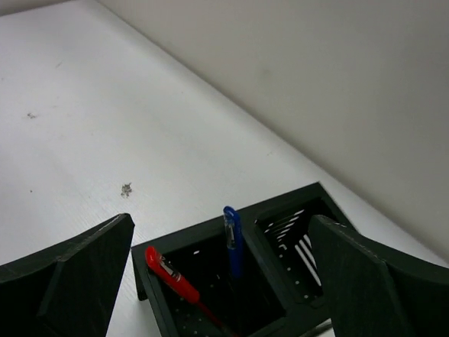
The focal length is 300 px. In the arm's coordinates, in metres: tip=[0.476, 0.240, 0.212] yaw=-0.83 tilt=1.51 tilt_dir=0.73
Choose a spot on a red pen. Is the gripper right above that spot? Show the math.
Red pen: pixel (177, 286)
Going straight down, the gripper lands at: (193, 291)
Gap right in the picture ≈ -0.013 m
Gap up in the picture ≈ -0.001 m
Picture right, in the arm's axes = (cos(yaw), sin(yaw)) = (cos(-0.83), sin(-0.83)) = (0.675, -0.738)
Picture up, in the arm's axes = (-sin(yaw), cos(yaw)) = (0.738, 0.675)
Move = gap right · picture right + gap up · picture up = -0.013 · (0.675, -0.738) + (-0.001) · (0.738, 0.675) = (-0.010, 0.009) m
Goal = tip + move = (0.476, 0.240) + (-0.010, 0.009) = (0.466, 0.249) m
Distance to move = √((-0.010)² + 0.009²) = 0.013 m
Lined up (within 0.02 m)? 0.013 < 0.02, so yes
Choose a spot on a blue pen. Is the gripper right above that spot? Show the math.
Blue pen: pixel (233, 241)
Going straight down, the gripper lands at: (193, 291)
Gap right in the picture ≈ 0.028 m
Gap up in the picture ≈ 0.032 m
Picture right, in the arm's axes = (cos(yaw), sin(yaw)) = (cos(-0.83), sin(-0.83)) = (0.675, -0.738)
Picture up, in the arm's axes = (-sin(yaw), cos(yaw)) = (0.738, 0.675)
Move = gap right · picture right + gap up · picture up = 0.028 · (0.675, -0.738) + 0.032 · (0.738, 0.675) = (0.043, 0.001) m
Goal = tip + move = (0.476, 0.240) + (0.043, 0.001) = (0.519, 0.241) m
Distance to move = √(0.043² + 0.001²) = 0.043 m
Lined up (within 0.02 m)? 0.043 ≥ 0.02, so no
